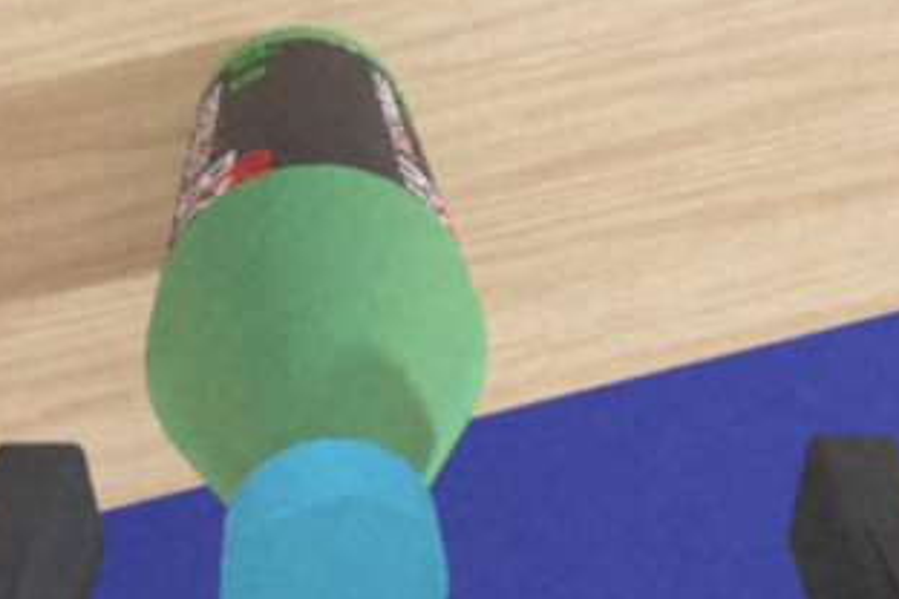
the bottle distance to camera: 6.8 in
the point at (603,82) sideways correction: right 2.0 in
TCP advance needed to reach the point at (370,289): 2.0 in
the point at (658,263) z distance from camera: 14.5 in
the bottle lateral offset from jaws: left 0.8 in
